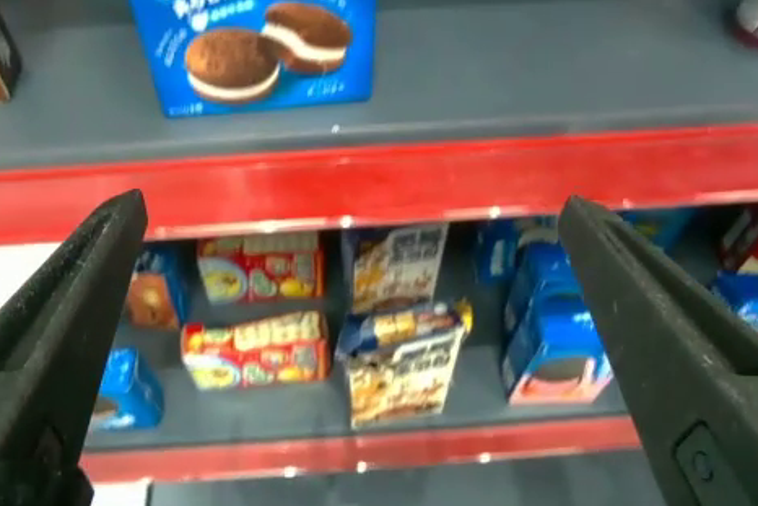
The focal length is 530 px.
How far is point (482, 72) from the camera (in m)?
0.302
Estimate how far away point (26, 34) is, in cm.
34.2
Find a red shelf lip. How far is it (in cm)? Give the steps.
Pixel: (461, 179)
Opposite edges: (308, 151), (313, 228)
Apparent span = sqrt((313 - 308)**2 + (228 - 151)**2) = 77 px
Real span ~ 4.0 cm
Depth = focal length * real span / apparent span = 530 * 4.0 / 77 = 27.5 cm
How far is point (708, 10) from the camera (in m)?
0.337
